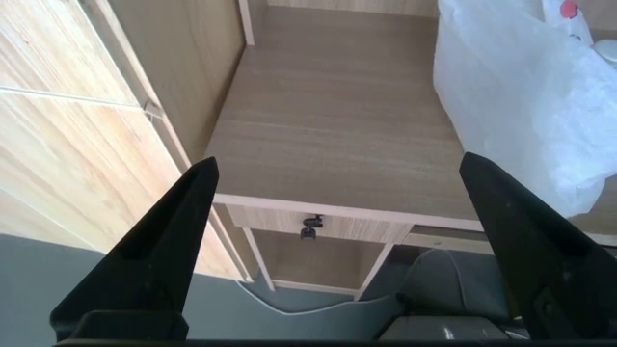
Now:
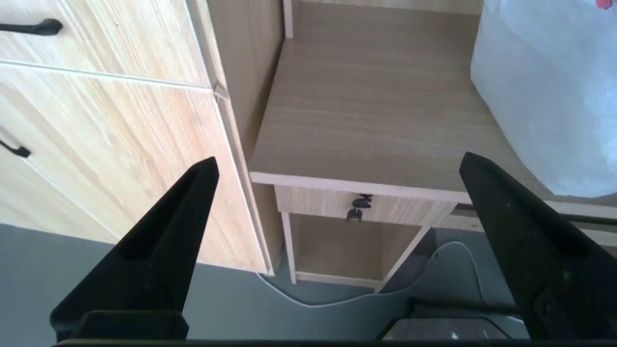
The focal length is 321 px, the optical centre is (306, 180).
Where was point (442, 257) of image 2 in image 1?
[425, 264]
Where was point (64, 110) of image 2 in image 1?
[0, 125]
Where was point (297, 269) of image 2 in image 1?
[273, 277]
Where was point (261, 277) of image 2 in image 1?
[240, 284]
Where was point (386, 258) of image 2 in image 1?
[362, 268]
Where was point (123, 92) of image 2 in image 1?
[54, 109]
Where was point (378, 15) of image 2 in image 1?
[347, 20]
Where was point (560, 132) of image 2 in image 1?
[513, 153]
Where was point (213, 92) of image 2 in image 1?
[144, 110]
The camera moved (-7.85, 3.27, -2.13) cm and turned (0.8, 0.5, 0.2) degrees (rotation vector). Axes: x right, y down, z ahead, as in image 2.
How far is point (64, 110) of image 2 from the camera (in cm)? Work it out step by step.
Match in image 1: (0, 125)
Lens distortion: small
With the camera's turn undone = (0, 125) rotated by (-0.8, -0.5, -0.2) degrees = (-5, 130)
Shift in x = -5 - 64 = -69 px
Pixels from centre = -5 - 306 = -311 px
Depth = (focal length * move right - pixels from centre * move ahead) / shift = (321 * (-7.85) - (-311) * (-2.13)) / (-69) = (-2519.85 - 662.43) / (-69) = -3182.28 / (-69) = 46.1 cm
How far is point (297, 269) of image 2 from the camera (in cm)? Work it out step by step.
Match in image 1: (273, 277)
Lens distortion: small
With the camera's turn undone = (273, 277) rotated by (-0.8, -0.5, -0.2) degrees = (270, 282)
Shift in x = 270 - 297 = -27 px
Pixels from centre = 270 - 306 = -36 px
Depth = (focal length * move right - pixels from centre * move ahead) / shift = (321 * (-7.85) - (-36) * (-2.13)) / (-27) = (-2519.85 - 76.68) / (-27) = -2596.53 / (-27) = 96.2 cm
